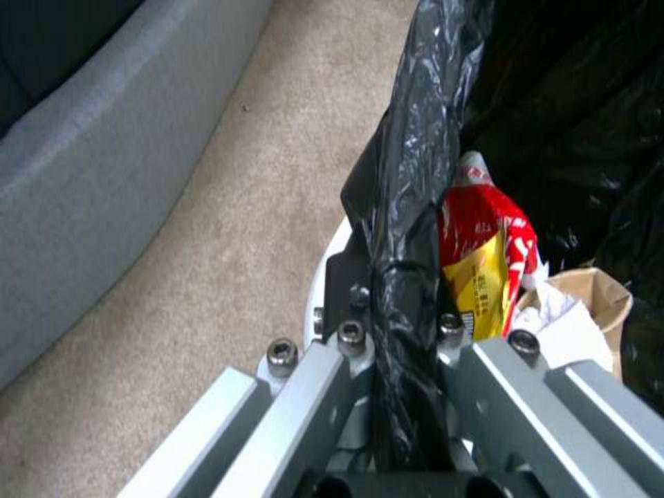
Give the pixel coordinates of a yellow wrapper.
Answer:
(481,291)
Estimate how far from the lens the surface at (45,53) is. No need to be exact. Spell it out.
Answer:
thirty centimetres
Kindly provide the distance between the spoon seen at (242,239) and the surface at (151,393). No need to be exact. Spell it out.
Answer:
not in the image
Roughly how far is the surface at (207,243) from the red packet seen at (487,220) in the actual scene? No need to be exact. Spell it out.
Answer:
thirty-seven centimetres
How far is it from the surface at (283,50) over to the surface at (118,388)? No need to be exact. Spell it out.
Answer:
fifty centimetres
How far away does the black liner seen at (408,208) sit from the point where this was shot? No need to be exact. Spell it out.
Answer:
ten centimetres
